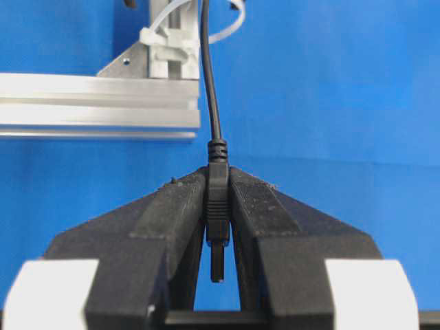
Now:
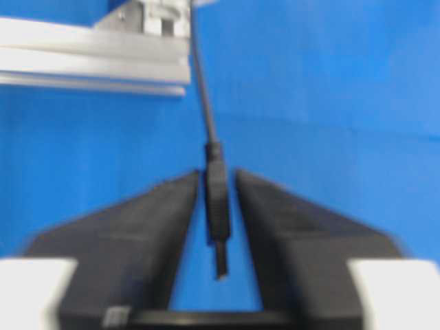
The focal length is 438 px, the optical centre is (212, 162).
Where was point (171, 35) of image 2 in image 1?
[178, 78]
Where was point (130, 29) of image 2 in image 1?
[136, 73]
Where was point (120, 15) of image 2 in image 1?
[125, 59]
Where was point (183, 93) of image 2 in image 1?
[193, 136]
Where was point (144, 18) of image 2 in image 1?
[149, 62]
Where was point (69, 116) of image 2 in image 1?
[74, 168]
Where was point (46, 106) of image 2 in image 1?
[50, 158]
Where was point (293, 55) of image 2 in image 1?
[309, 88]
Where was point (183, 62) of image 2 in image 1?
[193, 104]
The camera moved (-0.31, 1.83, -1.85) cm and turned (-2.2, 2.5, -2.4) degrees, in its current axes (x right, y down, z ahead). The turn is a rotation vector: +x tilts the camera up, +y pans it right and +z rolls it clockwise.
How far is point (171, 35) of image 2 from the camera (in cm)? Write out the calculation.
Match in image 1: (178, 78)
Lens distortion: small
With the camera's turn undone = (178, 78) rotated by (2.2, -2.5, 2.4) degrees = (162, 58)
Parallax in y = 58 - 35 = 23 px
Pixels from centre = 58 - 162 = -104 px
Depth = (focal length * move down - pixels from centre * move ahead) / parallax = (438 * 1.83 - (-104) * (-1.85)) / 23 = (801.54 - 192.4) / 23 = 609.14 / 23 = 26.5 cm
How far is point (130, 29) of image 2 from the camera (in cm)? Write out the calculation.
Match in image 1: (136, 73)
Lens distortion: small
With the camera's turn undone = (136, 73) rotated by (2.2, -2.5, 2.4) degrees = (120, 51)
Parallax in y = 51 - 29 = 22 px
Pixels from centre = 51 - 162 = -111 px
Depth = (focal length * move down - pixels from centre * move ahead) / parallax = (438 * 1.83 - (-111) * (-1.85)) / 22 = (801.54 - 205.35) / 22 = 596.19 / 22 = 27.1 cm
